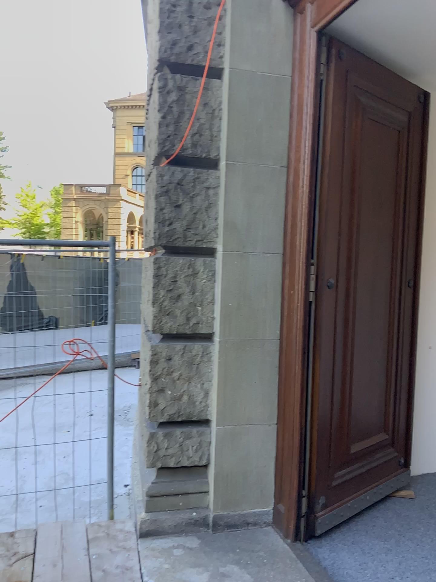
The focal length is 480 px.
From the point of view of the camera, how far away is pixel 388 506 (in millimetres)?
3248

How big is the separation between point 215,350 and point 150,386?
437 millimetres

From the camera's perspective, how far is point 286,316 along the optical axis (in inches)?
112

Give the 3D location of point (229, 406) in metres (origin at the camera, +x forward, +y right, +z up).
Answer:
(2.84, 0.07, -0.72)

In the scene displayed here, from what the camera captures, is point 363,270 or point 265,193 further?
point 363,270

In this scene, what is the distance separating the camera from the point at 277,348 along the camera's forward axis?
2.87 meters

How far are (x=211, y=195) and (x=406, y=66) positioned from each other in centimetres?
159

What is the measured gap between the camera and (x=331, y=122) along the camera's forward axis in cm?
271

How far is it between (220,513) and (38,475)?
189 cm

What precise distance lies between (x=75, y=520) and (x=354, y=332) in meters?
2.14

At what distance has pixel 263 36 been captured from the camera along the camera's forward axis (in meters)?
2.75

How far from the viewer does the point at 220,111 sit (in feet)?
9.18

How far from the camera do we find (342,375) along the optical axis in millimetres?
2896

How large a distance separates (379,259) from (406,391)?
990mm

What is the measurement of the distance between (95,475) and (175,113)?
2.93m

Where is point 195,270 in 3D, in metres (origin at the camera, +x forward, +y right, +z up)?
(2.81, -0.13, 0.08)

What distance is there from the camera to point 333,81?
106 inches

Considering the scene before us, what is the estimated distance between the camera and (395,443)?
3.39 metres

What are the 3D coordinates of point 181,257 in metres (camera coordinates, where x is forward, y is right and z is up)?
(2.79, -0.20, 0.16)

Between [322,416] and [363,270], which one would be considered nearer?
[322,416]
